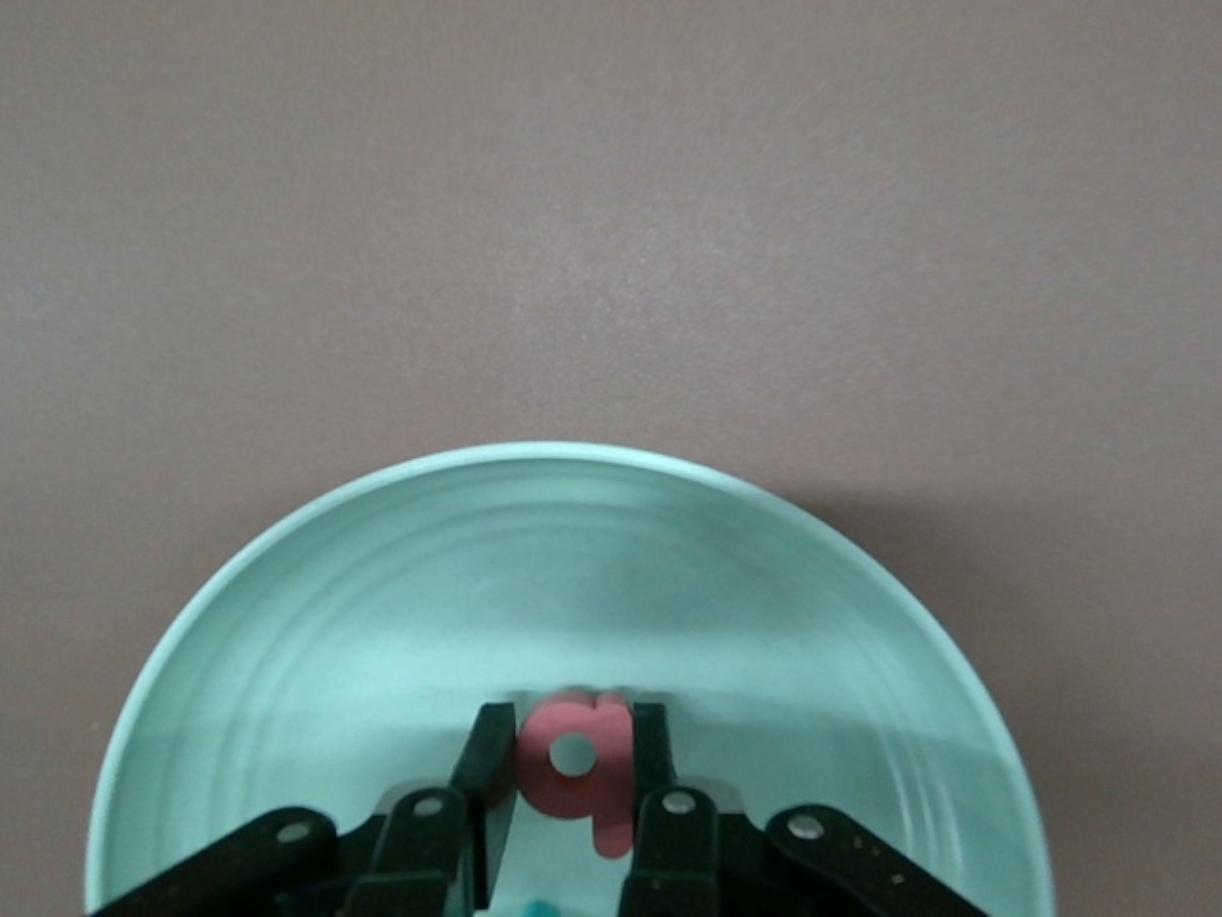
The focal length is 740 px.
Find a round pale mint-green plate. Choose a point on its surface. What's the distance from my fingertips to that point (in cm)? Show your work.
Where the fingertips would meet: at (570, 746), depth ~ 16.4 cm
Round pale mint-green plate: at (520, 572), depth ~ 16.6 cm
Ahead = object depth - fingertip depth = 16.6 - 16.4 = 0.2 cm
Right of the fingertips ~ -1.1 cm
Down from the fingertips ~ -3.9 cm
Straight-line distance = sqrt(ahead**2 + right**2 + down**2) = sqrt(0.2**2 + (-1.1)**2 + (-3.9)**2) = 4.1 cm
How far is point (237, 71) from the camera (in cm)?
17.1
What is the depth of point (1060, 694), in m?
0.166
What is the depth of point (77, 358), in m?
0.178
